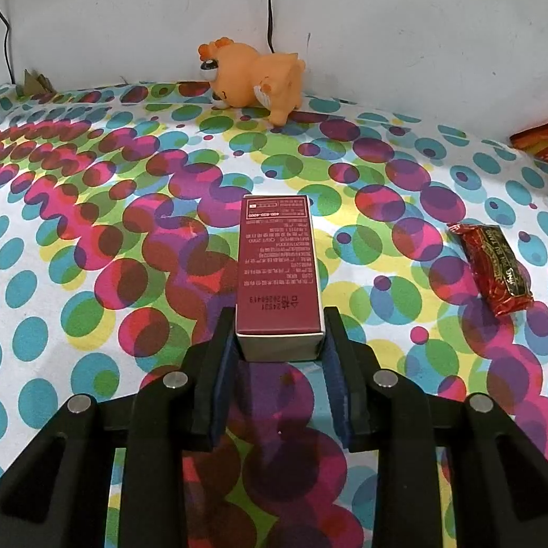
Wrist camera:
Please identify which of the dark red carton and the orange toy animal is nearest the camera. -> the dark red carton
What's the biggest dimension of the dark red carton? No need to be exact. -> 6 cm
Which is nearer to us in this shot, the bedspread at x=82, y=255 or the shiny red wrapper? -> the shiny red wrapper
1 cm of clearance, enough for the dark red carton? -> no
